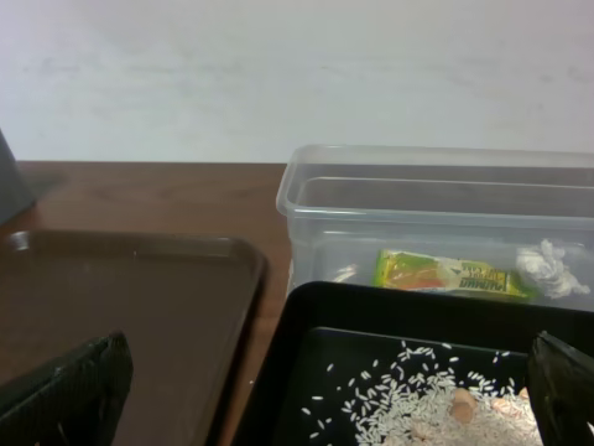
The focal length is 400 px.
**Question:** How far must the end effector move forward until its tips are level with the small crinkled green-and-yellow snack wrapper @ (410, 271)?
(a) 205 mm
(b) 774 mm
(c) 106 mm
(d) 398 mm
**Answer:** a

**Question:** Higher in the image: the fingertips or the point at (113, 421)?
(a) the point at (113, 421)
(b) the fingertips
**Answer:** b

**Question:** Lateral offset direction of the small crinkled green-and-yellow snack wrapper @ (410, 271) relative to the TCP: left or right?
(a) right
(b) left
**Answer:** a

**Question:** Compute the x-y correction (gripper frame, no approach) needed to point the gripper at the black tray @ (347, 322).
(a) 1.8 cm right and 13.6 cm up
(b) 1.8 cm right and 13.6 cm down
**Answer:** b

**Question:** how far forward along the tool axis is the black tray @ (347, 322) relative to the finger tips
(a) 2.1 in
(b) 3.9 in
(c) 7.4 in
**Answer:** c

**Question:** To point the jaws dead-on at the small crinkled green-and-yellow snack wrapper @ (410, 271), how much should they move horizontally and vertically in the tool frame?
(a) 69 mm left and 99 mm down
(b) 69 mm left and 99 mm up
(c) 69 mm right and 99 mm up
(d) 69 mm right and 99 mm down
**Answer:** d

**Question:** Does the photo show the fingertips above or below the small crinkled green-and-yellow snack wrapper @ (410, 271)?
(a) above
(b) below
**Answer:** b

